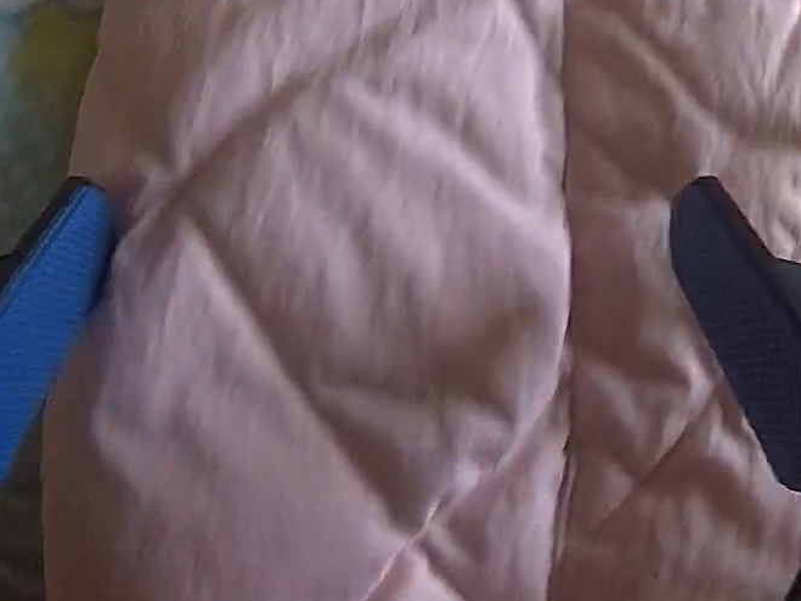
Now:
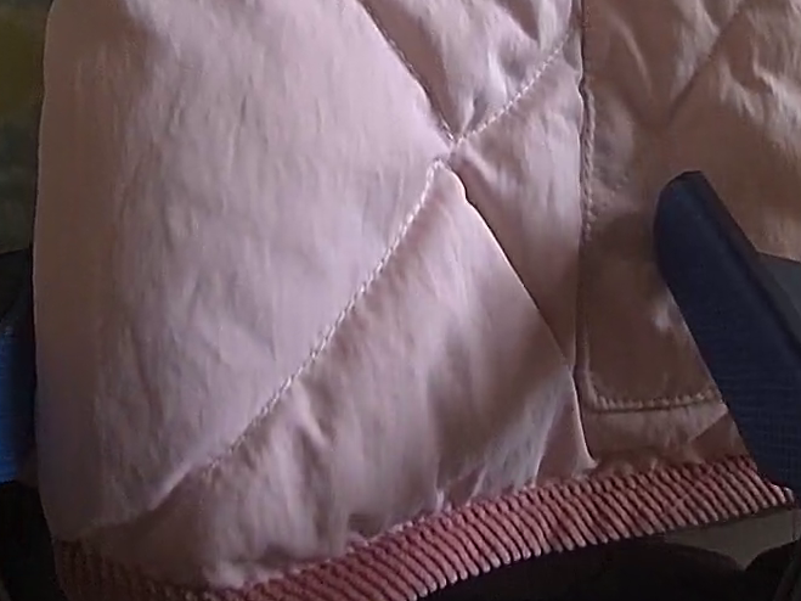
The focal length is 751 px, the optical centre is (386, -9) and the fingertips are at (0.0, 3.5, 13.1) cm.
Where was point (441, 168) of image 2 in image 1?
[400, 554]
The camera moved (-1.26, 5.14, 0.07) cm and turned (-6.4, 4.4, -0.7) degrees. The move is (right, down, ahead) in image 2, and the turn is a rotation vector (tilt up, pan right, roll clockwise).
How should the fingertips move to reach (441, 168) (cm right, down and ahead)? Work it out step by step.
In image 1: (400, 554)
Lens distortion: too large to triangulate
Depth by eye ≈ 9.8 cm
Right of the camera = (x - centre x) × depth / focal length = (441 - 386) × 9.8 / 751 = 0.7 cm
Down from the camera = (y - centre y) × depth / focal length = (168 - (-9)) × 9.8 / 751 = 2.3 cm
Offset = (right, down, depth) - fingertips = (0.7, 2.3, 9.8) - (0.0, 3.5, 13.1) = (0.7, -1.2, -3.3) cm
Would closing now pinch that exact spot? no
